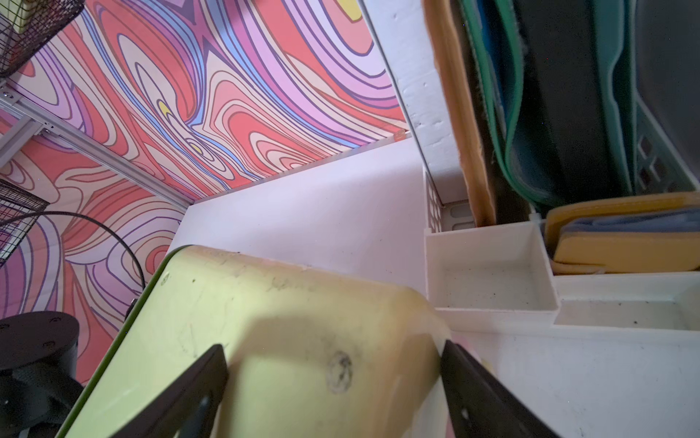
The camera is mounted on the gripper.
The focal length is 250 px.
Question: How far is the point at [507, 403] from the point at [622, 35] (inches)?
Answer: 5.1 inches.

Question: How far off is the point at [622, 35] from whoever took this picture (inches)?
Answer: 3.7 inches.

Question: Could you estimate how far the point at [507, 403] is from the camera (inches)?
Answer: 2.5 inches.

Question: how much behind the point at [594, 297] is the point at [216, 131]
In inches, please.
Answer: 14.0 inches.

Question: I want the depth gap: how far behind the point at [456, 261] is the point at [390, 131] (inches)?
Answer: 7.7 inches.

Question: What is the depth value of the point at [434, 16] (inches)?
Answer: 3.7 inches.

